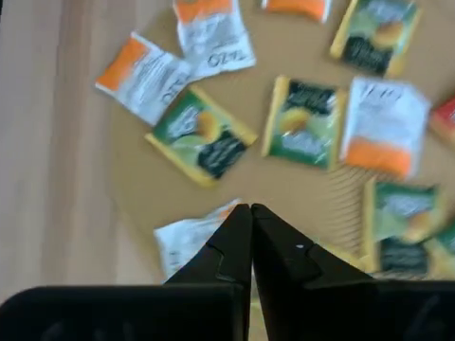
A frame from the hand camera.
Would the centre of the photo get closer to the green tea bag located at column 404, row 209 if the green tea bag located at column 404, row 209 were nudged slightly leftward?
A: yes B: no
A
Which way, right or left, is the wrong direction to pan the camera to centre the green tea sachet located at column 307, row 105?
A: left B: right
A
